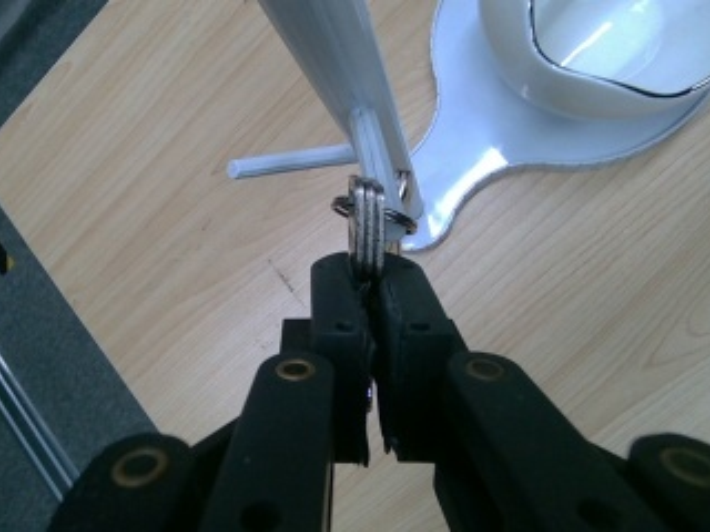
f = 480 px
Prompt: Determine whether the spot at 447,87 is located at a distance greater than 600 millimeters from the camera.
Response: No

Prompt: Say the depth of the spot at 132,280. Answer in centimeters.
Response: 35.9 centimeters

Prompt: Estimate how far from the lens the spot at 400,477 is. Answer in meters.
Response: 0.314 meters

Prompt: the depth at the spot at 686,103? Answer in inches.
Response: 11.3 inches

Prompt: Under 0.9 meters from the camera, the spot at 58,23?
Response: No

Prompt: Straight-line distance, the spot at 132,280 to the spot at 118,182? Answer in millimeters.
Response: 79 millimeters

